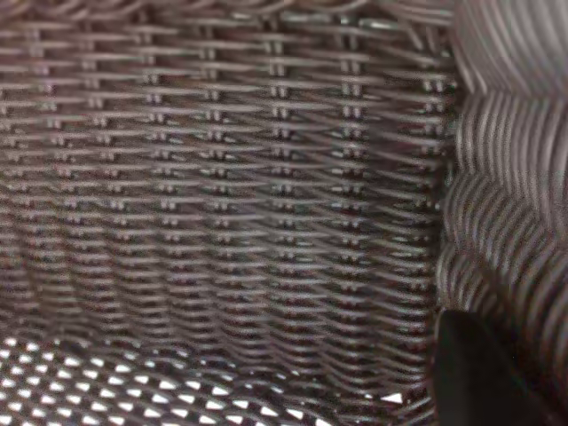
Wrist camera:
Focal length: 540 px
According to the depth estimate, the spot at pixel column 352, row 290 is 18.9 cm from the camera.
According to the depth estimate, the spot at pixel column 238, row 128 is 18.0 cm from the camera.
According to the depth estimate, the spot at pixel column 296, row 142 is 17.5 cm from the camera.
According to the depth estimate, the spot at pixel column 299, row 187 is 18.1 cm from the camera.
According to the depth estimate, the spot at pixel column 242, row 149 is 18.2 cm from the camera.
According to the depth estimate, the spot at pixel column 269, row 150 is 17.9 cm from the camera.
